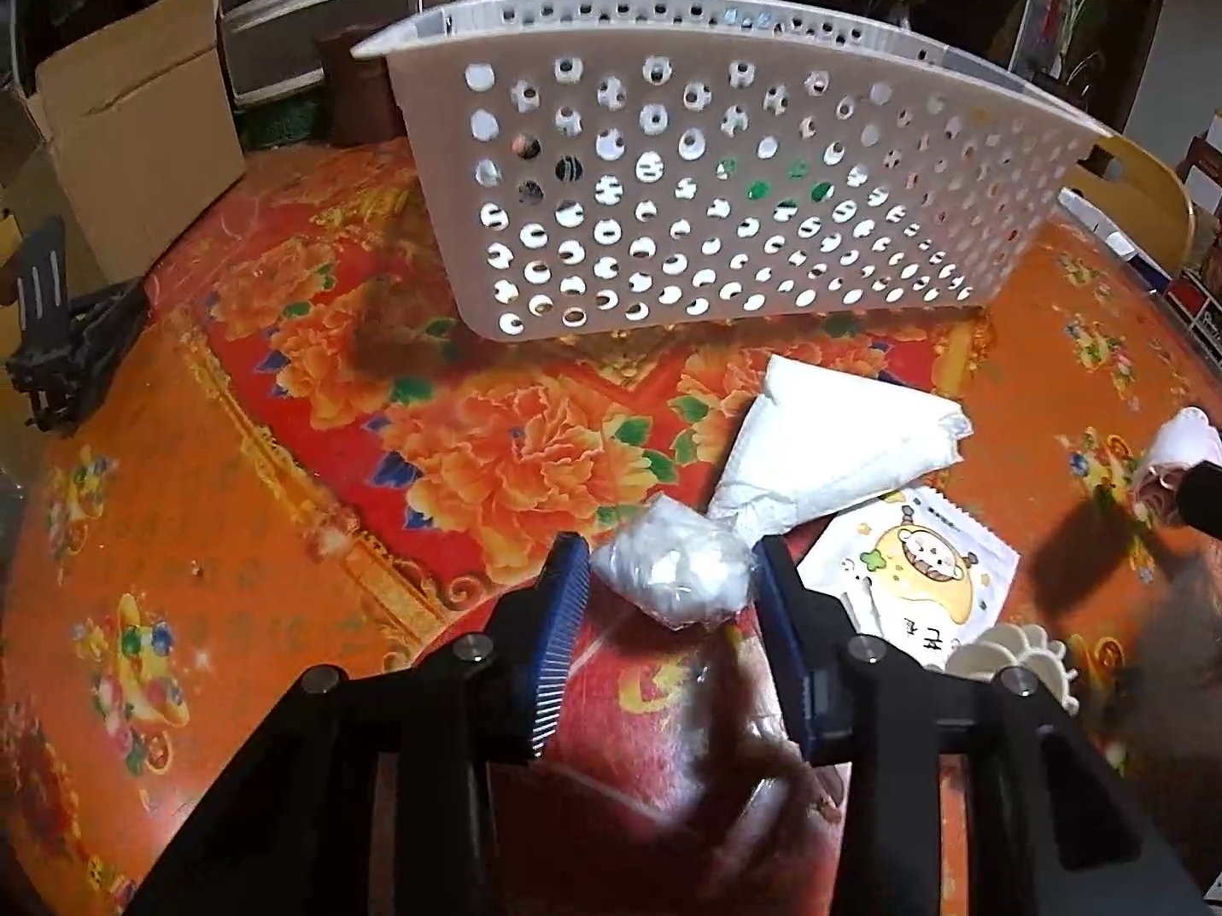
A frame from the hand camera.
From this photo, how wide is the white bag?
[A] 2.4 centimetres [B] 8.0 centimetres [C] 5.4 centimetres [D] 3.6 centimetres
Answer: [D] 3.6 centimetres
From where this photo was taken, how far away is the packet?
[A] 41.7 centimetres [B] 28.9 centimetres [C] 13.9 centimetres [D] 20.1 centimetres
Answer: [C] 13.9 centimetres
Tell me how far it is between the folded cloth near (841,455) and the white bag near (674,574).
[A] 3.6 centimetres [B] 6.4 centimetres
Answer: [B] 6.4 centimetres
